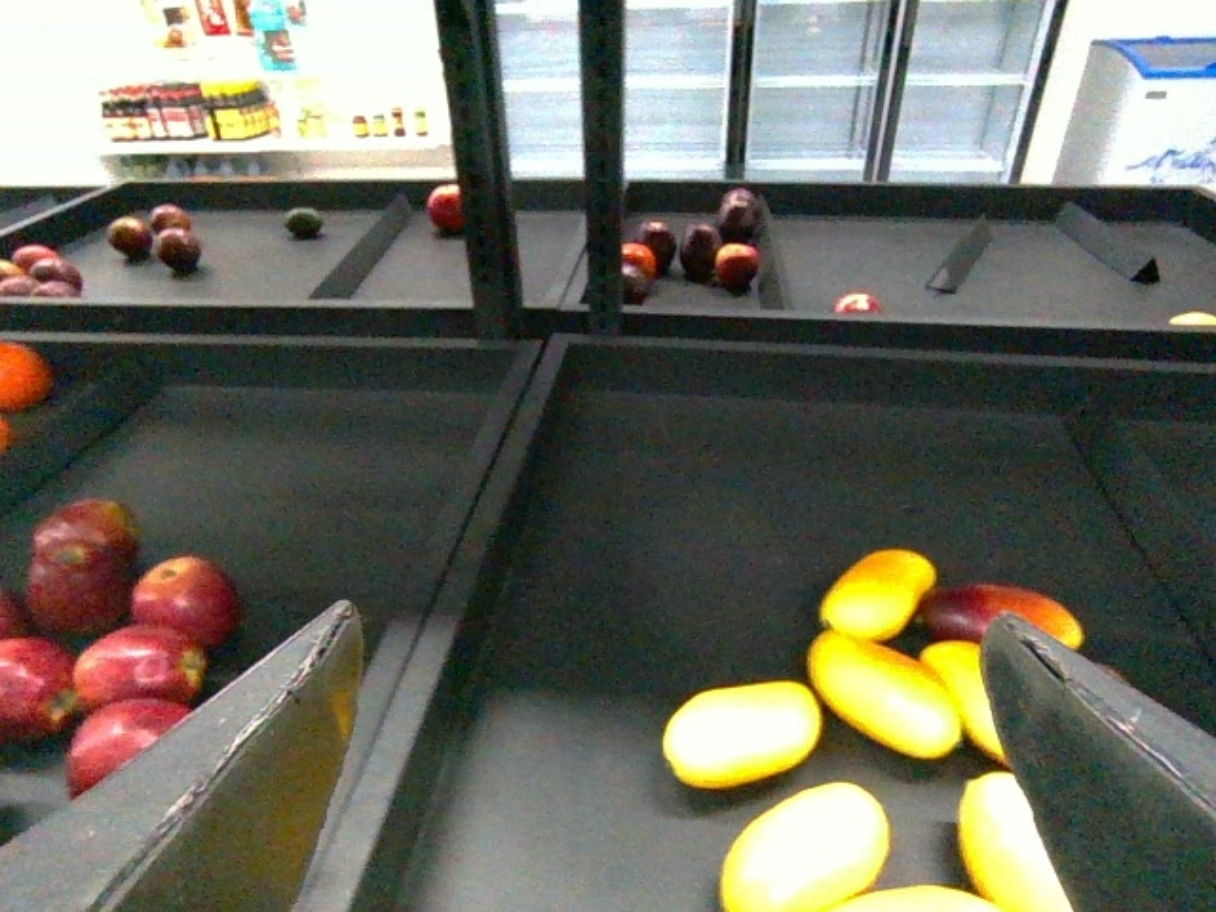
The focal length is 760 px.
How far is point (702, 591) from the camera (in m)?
0.68
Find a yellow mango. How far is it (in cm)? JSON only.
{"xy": [745, 732], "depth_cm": 49.3}
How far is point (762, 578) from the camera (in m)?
0.69
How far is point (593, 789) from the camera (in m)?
0.52
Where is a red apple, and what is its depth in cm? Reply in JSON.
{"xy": [187, 597], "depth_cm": 59.0}
